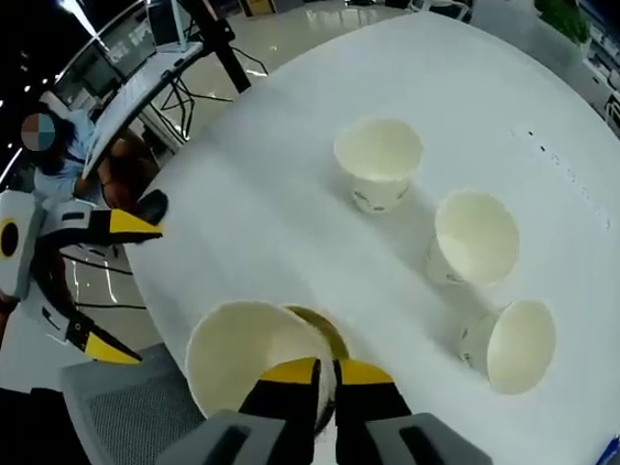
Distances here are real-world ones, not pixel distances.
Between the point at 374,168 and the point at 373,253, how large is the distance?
0.088 metres

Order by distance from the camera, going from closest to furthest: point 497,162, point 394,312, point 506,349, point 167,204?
point 506,349, point 394,312, point 497,162, point 167,204

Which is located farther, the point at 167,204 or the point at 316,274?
the point at 167,204

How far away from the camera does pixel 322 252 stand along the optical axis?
0.231m

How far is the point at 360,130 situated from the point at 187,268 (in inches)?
9.95

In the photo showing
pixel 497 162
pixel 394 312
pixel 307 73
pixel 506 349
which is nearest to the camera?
pixel 506 349

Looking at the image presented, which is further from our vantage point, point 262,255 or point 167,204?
point 167,204

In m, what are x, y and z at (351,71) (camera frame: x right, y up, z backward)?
(0.070, 0.296, -0.342)

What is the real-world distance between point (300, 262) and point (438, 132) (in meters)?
0.245

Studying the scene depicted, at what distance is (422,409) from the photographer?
15.1cm

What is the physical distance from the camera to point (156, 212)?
0.305 m

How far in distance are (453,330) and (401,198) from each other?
0.137 metres

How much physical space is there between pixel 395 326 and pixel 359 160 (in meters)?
0.148

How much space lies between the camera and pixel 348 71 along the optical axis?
1.125ft

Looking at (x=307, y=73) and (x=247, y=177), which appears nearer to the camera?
(x=247, y=177)

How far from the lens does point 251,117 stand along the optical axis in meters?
0.343

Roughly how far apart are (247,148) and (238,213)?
0.353ft

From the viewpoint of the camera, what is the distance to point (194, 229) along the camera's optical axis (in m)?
0.284

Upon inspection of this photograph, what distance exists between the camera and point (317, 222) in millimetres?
244

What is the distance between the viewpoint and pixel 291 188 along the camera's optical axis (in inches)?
10.53

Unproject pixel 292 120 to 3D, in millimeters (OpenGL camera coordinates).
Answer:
(-28, 166, -315)

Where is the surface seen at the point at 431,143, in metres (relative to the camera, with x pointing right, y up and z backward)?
(0.151, 0.116, -0.249)

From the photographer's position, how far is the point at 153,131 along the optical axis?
1.273m
